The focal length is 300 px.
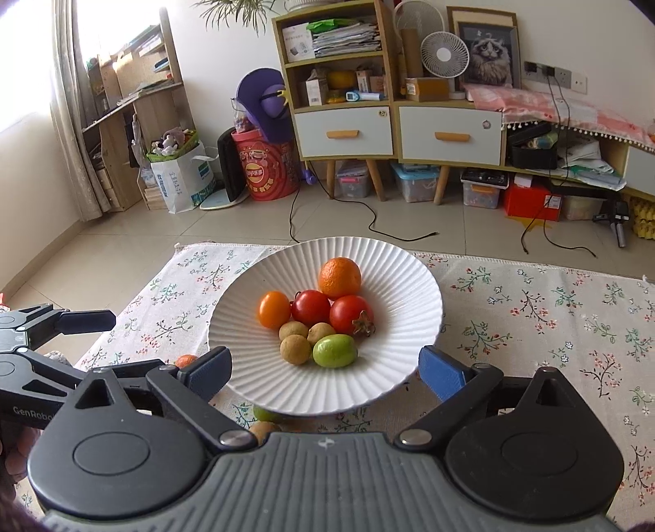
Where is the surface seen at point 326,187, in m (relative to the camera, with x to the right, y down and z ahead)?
(0.005, -0.382, 1.248)

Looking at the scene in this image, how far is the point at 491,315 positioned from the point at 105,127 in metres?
2.265

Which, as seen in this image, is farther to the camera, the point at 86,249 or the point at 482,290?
the point at 86,249

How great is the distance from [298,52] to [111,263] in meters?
1.250

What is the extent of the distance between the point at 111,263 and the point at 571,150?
200.2 cm

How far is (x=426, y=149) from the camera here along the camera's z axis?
0.942 meters

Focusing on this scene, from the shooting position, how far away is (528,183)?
873mm

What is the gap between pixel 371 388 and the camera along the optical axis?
19.5 cm

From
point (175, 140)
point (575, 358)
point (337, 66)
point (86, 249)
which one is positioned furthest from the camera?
point (86, 249)

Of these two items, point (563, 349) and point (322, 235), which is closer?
point (563, 349)

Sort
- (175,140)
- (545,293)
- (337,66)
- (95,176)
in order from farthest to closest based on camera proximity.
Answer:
1. (95,176)
2. (175,140)
3. (337,66)
4. (545,293)

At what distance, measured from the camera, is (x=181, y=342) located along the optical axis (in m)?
0.309

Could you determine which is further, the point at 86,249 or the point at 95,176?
the point at 95,176

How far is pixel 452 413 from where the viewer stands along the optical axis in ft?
0.207

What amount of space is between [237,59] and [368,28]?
713 millimetres

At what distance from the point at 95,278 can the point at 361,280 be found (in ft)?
4.603

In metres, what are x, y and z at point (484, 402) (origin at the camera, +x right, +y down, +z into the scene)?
(0.043, 0.034, 0.069)

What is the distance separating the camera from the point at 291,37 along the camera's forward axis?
83.2 cm

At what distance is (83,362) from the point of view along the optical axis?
0.987ft

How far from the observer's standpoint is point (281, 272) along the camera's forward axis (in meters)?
0.325

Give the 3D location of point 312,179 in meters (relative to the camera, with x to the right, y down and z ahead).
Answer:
(-0.047, -0.390, 1.170)

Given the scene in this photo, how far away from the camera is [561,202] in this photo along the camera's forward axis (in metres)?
0.845

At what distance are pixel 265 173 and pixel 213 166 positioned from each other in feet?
1.430
